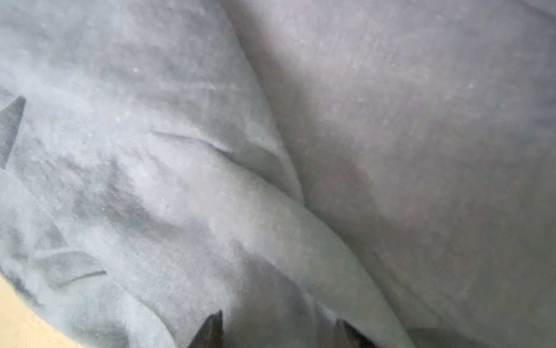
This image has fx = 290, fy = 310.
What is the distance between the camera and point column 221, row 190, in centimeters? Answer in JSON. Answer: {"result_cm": 9.5}
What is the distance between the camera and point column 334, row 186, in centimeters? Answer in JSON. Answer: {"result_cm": 10.3}
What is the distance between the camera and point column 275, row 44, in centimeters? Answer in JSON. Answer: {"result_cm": 10.5}
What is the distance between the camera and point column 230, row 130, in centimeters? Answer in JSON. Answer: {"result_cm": 9.5}
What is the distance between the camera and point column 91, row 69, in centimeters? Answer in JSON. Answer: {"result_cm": 11.0}
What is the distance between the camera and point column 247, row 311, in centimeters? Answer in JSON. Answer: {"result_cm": 9.4}
